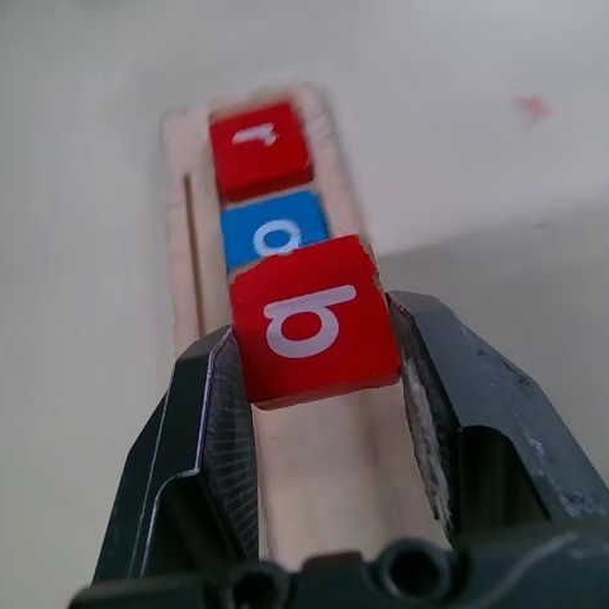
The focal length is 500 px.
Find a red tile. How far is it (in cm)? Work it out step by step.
Pixel: (259, 145)
Endpoints: (215, 164), (304, 139)
Span in the image = √((304 − 215)² + (164 − 139)²) = 92 px
Actual span ≈ 3.0 cm
Distance = focal length × actual span ÷ span in the image = 500 × 3.0 ÷ 92 = 16.3 cm
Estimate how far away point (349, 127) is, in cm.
17.1
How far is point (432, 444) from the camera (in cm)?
7.0
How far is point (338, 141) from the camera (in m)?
0.168
